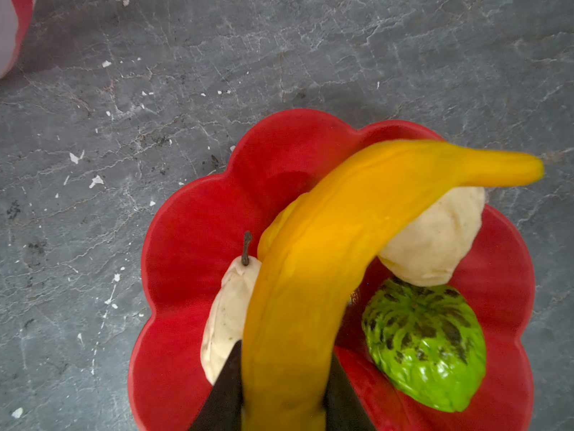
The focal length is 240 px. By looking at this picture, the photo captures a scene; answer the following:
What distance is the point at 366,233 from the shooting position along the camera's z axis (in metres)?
0.07

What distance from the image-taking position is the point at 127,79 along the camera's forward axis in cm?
19.7

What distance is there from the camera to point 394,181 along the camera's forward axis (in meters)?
0.07

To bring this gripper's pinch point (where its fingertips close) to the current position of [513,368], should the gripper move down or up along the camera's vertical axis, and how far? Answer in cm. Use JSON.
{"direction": "down", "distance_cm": 4.1}

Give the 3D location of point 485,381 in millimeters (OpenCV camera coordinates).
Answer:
(134, 104, 164)

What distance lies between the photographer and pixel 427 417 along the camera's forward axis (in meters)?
0.17

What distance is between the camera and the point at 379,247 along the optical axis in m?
0.07

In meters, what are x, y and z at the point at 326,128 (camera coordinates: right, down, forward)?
(0.025, -0.053, 0.156)

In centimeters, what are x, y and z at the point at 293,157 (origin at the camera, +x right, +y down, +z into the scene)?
(0.4, -3.8, 16.7)

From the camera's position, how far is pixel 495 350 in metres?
0.16

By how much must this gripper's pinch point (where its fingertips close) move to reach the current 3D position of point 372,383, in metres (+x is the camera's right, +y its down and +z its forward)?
(0.054, 0.046, 0.053)

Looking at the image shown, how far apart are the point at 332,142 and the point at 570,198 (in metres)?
0.24

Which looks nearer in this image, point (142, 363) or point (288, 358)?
point (288, 358)

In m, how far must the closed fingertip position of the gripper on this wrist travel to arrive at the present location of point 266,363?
0.03

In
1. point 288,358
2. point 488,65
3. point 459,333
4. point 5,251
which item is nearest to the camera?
point 288,358

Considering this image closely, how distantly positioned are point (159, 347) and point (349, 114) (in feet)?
0.70

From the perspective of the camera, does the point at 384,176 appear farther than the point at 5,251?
No

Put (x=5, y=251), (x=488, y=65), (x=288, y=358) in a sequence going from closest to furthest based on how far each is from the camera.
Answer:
1. (x=288, y=358)
2. (x=5, y=251)
3. (x=488, y=65)

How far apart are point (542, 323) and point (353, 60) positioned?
10.62 inches

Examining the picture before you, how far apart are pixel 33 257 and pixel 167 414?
154mm

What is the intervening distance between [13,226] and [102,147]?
87 mm

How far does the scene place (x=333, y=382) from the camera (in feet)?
0.24

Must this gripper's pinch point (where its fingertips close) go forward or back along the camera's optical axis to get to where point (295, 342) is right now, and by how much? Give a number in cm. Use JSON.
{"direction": "back", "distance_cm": 2.7}

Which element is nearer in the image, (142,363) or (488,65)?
(142,363)

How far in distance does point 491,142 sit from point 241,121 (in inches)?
8.74

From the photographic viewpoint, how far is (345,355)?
161 millimetres

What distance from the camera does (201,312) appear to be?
0.17 metres
